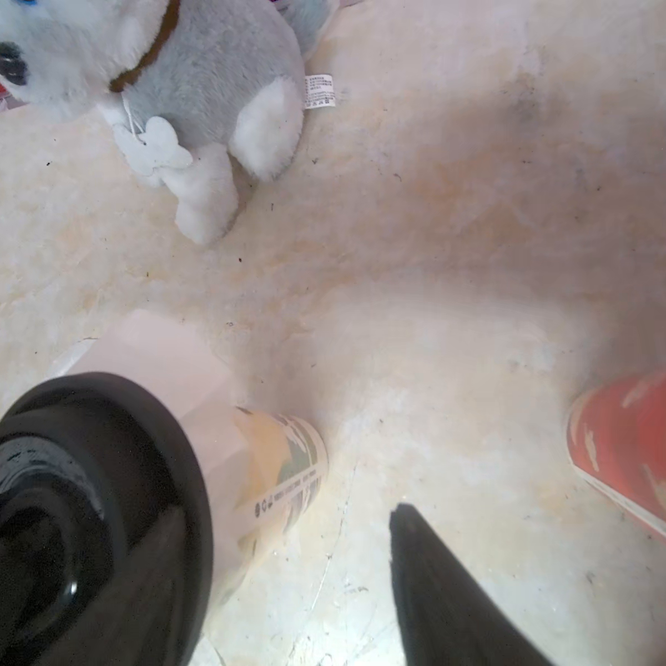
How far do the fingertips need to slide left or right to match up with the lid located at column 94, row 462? left by 1.8 in
